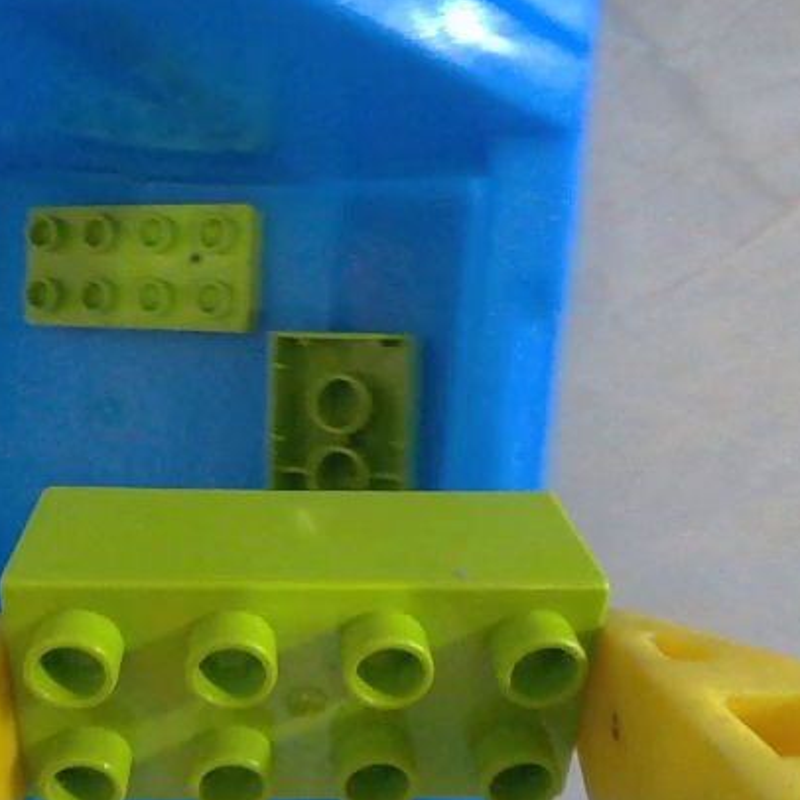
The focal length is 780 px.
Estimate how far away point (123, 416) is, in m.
0.21
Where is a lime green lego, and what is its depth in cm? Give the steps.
Pixel: (223, 649)
Opposite edges: (10, 653), (590, 653)
Apparent size = 590 - 10 = 580 px
Actual size ≈ 6.0 cm
Depth = focal length * actual size / apparent size = 780 * 6.0 / 580 = 8.1 cm
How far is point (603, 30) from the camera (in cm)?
17.6
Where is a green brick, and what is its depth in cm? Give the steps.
Pixel: (341, 387)
Opposite edges: (270, 411), (414, 411)
Apparent size = 414 - 270 = 144 px
Actual size ≈ 3.2 cm
Depth = focal length * actual size / apparent size = 780 * 3.2 / 144 = 17.3 cm
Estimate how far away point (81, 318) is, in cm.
20.3
